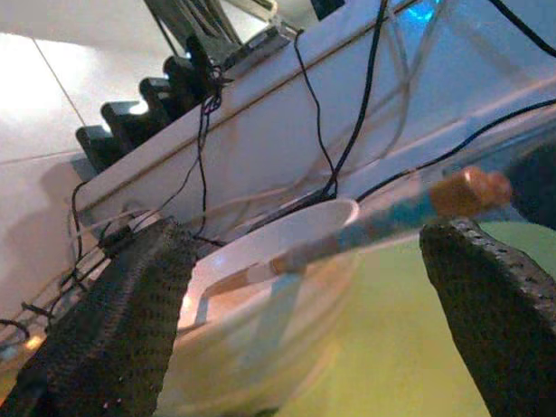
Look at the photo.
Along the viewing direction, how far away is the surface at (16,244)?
The depth of the surface at (16,244) is 62.2 centimeters.
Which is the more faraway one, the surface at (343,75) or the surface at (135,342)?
In this photo, of the surface at (343,75) and the surface at (135,342), the more distant one is the surface at (343,75).
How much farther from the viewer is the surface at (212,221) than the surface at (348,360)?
The surface at (212,221) sits deeper in the scene than the surface at (348,360), by 45.2 centimeters.
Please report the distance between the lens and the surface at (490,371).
The camera is separated from the surface at (490,371) by 7.2 centimeters.
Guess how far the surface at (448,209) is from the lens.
The depth of the surface at (448,209) is 8.9 centimeters.
